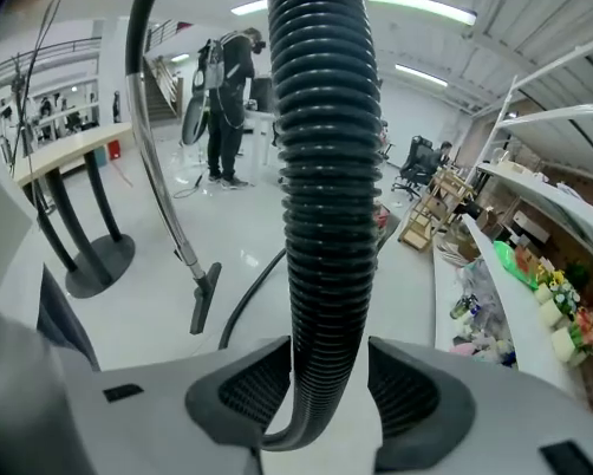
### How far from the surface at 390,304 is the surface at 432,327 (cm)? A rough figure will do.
34 cm

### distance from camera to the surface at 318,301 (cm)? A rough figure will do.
8 cm

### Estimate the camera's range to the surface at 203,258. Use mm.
1097 mm

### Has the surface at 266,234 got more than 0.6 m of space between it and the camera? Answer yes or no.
yes

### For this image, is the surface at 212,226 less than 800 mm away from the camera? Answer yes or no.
no

